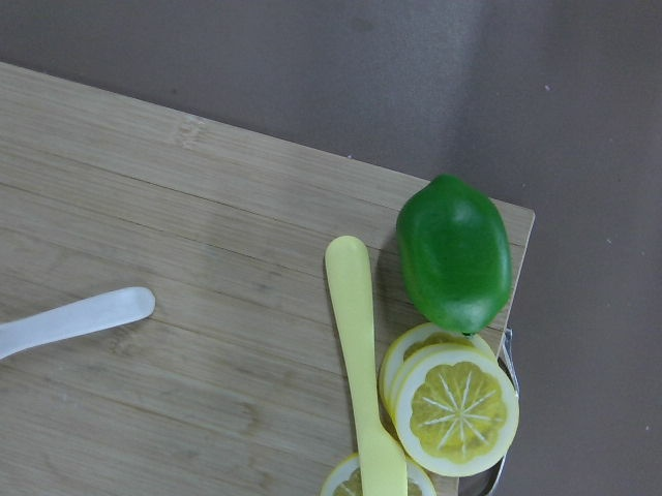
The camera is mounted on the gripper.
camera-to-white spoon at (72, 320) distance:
0.23 m
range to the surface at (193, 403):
0.25 m
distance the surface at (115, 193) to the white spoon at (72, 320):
0.07 m
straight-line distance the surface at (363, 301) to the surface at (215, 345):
0.08 m
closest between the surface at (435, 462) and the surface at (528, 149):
the surface at (435, 462)
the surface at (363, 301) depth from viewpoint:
0.24 m
